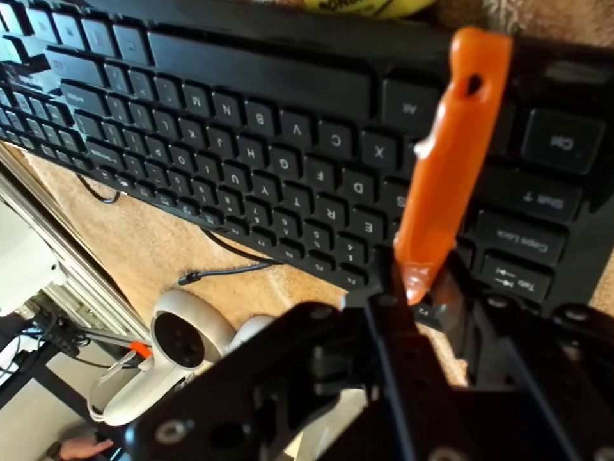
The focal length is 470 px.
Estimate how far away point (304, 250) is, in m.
0.24
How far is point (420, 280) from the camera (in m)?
0.16
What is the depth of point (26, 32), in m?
0.26
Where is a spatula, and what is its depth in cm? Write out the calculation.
Location: (451, 160)
Edges: (416, 156), (477, 177)
Apparent size = sqrt((477 - 416)**2 + (177 - 156)**2) = 65 px
Physical size ~ 1.8 cm
Depth = focal length * physical size / apparent size = 470 * 1.8 / 65 = 13.0 cm
